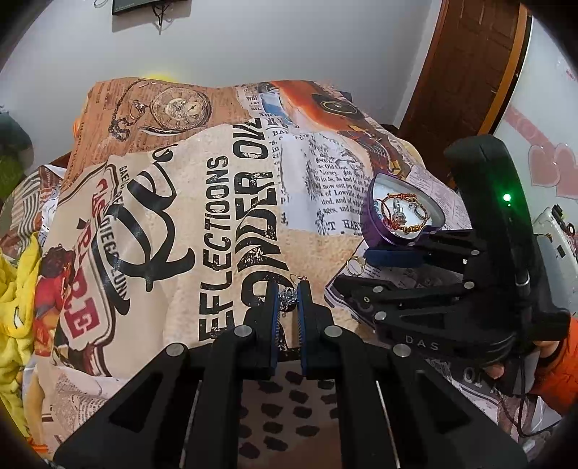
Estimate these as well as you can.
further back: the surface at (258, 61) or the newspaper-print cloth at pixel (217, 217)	surface at (258, 61)
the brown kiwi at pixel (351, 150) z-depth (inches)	can't see any brown kiwi
